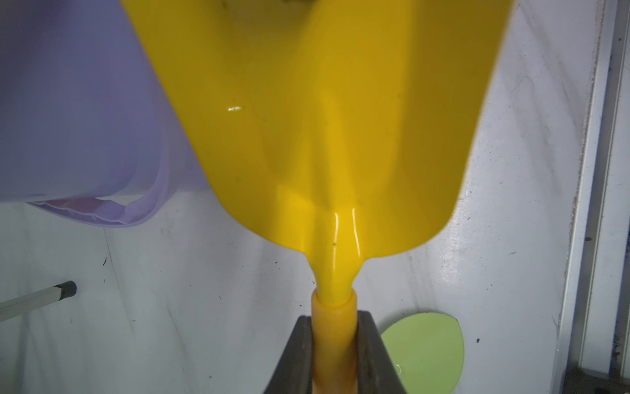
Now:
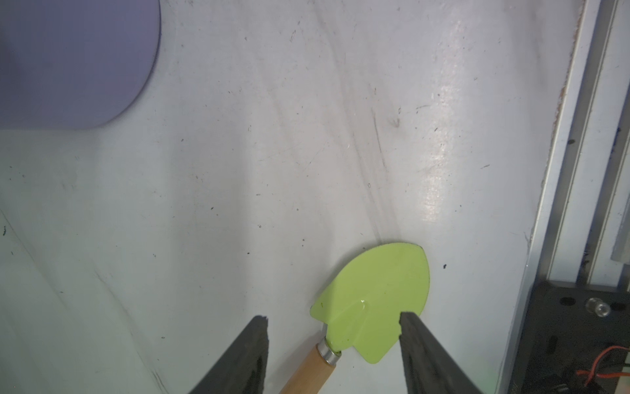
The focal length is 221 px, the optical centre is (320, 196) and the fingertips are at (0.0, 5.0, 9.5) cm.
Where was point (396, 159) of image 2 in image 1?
[434, 238]
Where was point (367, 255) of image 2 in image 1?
[407, 322]
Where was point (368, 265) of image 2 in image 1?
[407, 331]
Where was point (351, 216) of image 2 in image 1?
[393, 283]
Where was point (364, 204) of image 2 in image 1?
[406, 273]
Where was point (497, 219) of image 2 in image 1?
[526, 301]
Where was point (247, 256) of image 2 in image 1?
[299, 308]
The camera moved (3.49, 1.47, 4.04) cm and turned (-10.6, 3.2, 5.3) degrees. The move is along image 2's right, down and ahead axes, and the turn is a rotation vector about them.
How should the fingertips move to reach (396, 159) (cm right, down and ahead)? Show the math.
Same point in image 1: (434, 238)
Lens distortion: small, but non-square pixels can throw off triangulation
Depth ≈ 16.0 cm
Right of the camera = (x − centre x) × depth ÷ focal length = (396 − 320) × 16.0 ÷ 221 = 5.5 cm
Down from the camera = (y − centre y) × depth ÷ focal length = (159 − 196) × 16.0 ÷ 221 = -2.7 cm
Offset = (right, down, depth) − fingertips = (5.5, -2.7, 16.0) − (0.0, 5.0, 9.5) = (5.5, -7.7, 6.5) cm
Between the fingers? no
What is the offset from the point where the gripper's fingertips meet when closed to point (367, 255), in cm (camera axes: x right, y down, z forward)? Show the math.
Same point in image 1: (407, 322)
Lens distortion: small
Without the rotation = (407, 322) rotated by (10.6, -3.2, -5.3) degrees = (395, 264)
Shift in x = 395 − 367 = 28 px
Pixels from centre = 395 − 320 = 75 px
Depth = (focal length × move right − pixels from centre × move ahead) ÷ shift = (221 × 3.49 − 75 × 4.04) ÷ 28 = (771.29 − 303) ÷ 28 = 468.29 ÷ 28 = 16.7 cm
Right of the camera ≈ 3.6 cm
Down from the camera ≈ 4.2 cm
Offset = (right, down, depth) − fingertips = (3.6, 4.2, 16.7) − (0.0, 5.0, 9.5) = (3.6, -0.8, 7.2) cm
Between the fingers? no
